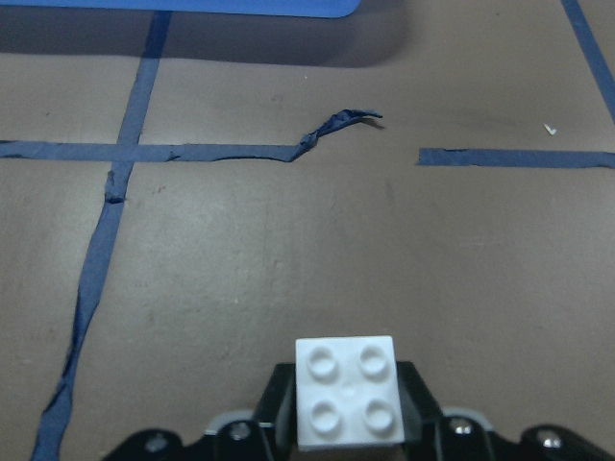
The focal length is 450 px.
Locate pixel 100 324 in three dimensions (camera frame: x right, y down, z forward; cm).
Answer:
(-7.9, 3.5, 16.8)

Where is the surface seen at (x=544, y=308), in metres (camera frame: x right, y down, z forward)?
(0.092, 0.031, 0.174)

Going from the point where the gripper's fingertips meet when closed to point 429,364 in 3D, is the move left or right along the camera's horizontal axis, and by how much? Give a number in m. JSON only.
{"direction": "right", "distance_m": 0.032}

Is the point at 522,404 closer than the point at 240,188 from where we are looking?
Yes

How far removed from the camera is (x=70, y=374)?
15.9cm

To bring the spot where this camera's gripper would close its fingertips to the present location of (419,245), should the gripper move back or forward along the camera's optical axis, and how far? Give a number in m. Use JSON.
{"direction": "forward", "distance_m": 0.027}

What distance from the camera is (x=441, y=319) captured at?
17.1 cm

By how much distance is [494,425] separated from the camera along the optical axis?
15.3 cm

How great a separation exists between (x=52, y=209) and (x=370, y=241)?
13.7 cm

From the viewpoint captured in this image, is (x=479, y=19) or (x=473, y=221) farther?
(x=479, y=19)

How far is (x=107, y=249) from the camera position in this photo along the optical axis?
0.183m

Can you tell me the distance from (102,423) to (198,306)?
0.050 metres

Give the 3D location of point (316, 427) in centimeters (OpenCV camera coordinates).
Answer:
(0.2, 5.9, 13.4)

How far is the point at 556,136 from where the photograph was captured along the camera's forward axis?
21.7 cm

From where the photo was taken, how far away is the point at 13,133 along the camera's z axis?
0.696ft

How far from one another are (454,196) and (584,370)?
8.4 centimetres

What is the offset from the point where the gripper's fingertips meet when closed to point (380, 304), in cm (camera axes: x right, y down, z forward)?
(1.6, -2.9, 1.4)

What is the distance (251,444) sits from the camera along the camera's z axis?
0.107 meters

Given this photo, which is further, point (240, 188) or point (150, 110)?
point (150, 110)

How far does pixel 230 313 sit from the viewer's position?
171 millimetres

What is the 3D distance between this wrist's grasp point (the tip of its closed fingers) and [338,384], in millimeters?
22

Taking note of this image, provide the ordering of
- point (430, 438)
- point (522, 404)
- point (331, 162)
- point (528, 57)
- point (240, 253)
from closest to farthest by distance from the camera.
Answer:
1. point (430, 438)
2. point (522, 404)
3. point (240, 253)
4. point (331, 162)
5. point (528, 57)

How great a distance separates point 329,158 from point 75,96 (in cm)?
13.2

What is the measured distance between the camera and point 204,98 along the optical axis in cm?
22.5

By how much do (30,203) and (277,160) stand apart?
109 mm

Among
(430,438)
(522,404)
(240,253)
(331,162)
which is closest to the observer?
(430,438)

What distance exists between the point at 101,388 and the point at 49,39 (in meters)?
0.195
